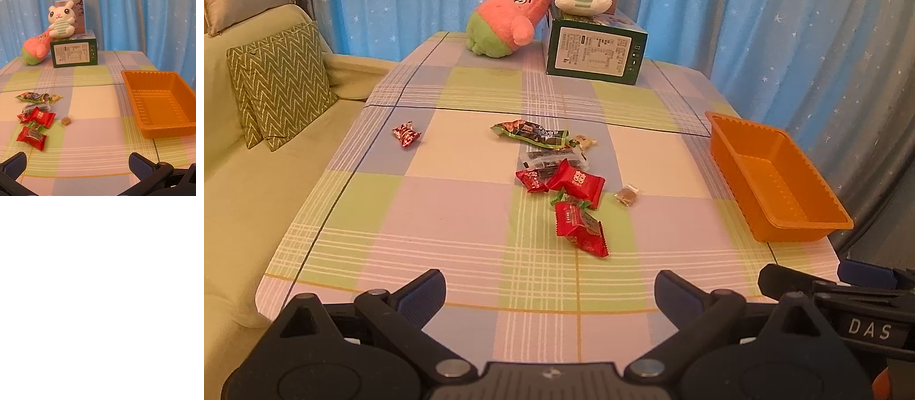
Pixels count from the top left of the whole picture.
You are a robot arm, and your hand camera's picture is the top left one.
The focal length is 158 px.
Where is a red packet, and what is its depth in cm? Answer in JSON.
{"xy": [32, 137], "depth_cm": 34.3}
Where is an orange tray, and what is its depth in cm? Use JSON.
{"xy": [168, 105], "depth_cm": 42.9}
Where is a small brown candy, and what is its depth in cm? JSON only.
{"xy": [65, 121], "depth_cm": 40.9}
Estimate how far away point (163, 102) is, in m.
0.44
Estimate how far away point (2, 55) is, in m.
1.24
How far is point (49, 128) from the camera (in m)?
0.40
